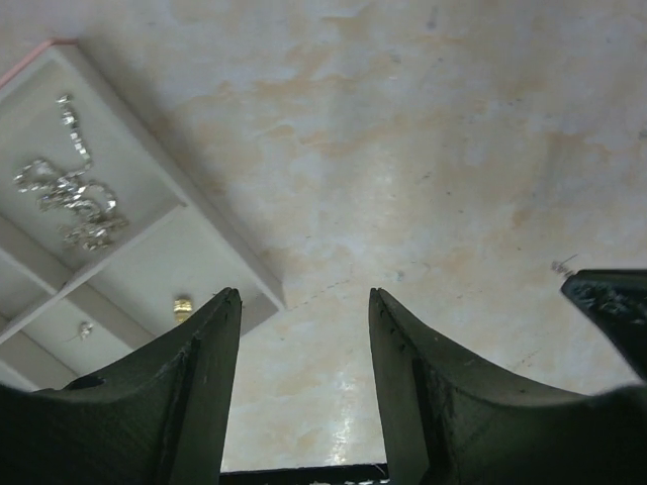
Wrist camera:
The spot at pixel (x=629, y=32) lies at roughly 24.4 cm from the camera.
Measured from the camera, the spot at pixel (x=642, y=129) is 26.9 cm away.
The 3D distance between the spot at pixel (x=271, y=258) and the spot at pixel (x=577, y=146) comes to 19.4 cm.
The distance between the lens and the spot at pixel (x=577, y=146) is 26.5 cm.
